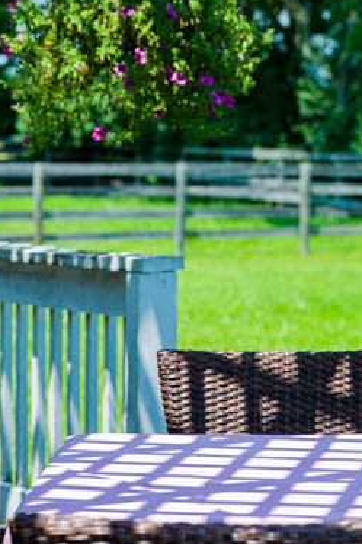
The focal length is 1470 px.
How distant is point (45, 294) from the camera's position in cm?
517

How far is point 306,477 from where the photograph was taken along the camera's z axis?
2959mm

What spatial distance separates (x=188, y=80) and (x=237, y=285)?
804cm

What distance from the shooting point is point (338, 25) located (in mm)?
26072

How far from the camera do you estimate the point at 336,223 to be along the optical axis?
19.7 meters

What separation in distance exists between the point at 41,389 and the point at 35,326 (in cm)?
22

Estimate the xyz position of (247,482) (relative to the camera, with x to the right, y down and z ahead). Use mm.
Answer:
(131, 411, 2907)

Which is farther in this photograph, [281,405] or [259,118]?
[259,118]

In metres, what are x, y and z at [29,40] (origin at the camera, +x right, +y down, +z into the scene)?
(-0.54, -0.83, 5.26)

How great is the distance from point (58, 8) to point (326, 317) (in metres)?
6.44

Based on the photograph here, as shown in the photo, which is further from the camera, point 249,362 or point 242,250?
point 242,250

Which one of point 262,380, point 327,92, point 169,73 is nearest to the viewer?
point 262,380

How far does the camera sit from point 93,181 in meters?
26.5

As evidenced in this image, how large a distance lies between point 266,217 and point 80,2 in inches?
575

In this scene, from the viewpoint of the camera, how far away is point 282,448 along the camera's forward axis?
10.7 feet

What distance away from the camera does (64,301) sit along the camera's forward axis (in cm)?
507

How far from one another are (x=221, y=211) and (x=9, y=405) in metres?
12.7

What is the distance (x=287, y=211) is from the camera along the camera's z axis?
1793 cm

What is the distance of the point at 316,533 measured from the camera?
206 centimetres

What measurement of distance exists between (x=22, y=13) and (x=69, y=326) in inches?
45.4

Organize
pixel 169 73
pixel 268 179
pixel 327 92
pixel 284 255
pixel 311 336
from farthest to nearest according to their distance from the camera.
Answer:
pixel 327 92, pixel 268 179, pixel 284 255, pixel 311 336, pixel 169 73

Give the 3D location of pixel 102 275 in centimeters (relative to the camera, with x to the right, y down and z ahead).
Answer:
(-25, 1, 480)

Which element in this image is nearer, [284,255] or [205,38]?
[205,38]
